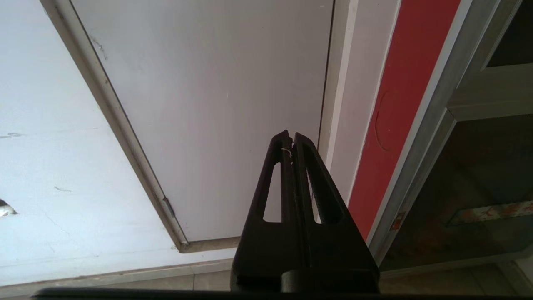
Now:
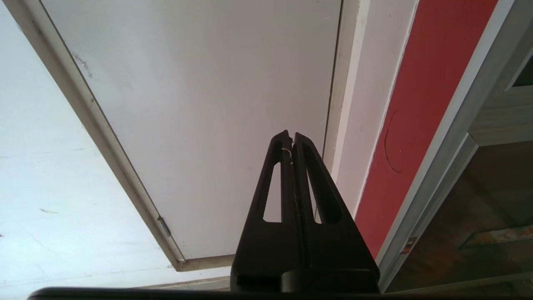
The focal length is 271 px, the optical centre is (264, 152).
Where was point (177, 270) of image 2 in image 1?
[180, 251]
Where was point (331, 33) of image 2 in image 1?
[325, 20]
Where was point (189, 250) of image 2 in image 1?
[192, 232]
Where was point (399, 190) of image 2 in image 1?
[388, 166]
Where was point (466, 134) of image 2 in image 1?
[445, 109]
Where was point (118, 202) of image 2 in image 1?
[126, 181]
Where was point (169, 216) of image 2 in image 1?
[174, 197]
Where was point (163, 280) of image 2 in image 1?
[166, 261]
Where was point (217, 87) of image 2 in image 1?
[221, 70]
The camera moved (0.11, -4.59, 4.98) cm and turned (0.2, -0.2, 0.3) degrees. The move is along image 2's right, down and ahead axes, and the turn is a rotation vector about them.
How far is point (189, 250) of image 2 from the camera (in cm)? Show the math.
Same point in image 1: (192, 232)
Lens distortion: small
Without the rotation = (192, 232) rotated by (-0.2, 0.2, -0.3) degrees = (193, 233)
Parallax in y = 233 - 250 = -17 px
Pixels from centre = 233 - 152 = 81 px
Depth = (focal length * move down - pixels from centre * move ahead) / parallax = (271 * (-4.59) - 81 * 4.98) / (-17) = (-1243.89 - 403.38) / (-17) = -1647.27 / (-17) = 96.9 cm
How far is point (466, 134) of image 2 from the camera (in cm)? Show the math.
Same point in image 1: (445, 109)
Lens distortion: small
Without the rotation = (445, 109) rotated by (-0.2, 0.2, -0.3) degrees = (446, 109)
Parallax in y = 109 - 134 = -25 px
Pixels from centre = 109 - 152 = -43 px
Depth = (focal length * move down - pixels from centre * move ahead) / parallax = (271 * (-4.59) - (-43) * 4.98) / (-25) = (-1243.89 - (-214.14)) / (-25) = -1029.75 / (-25) = 41.2 cm
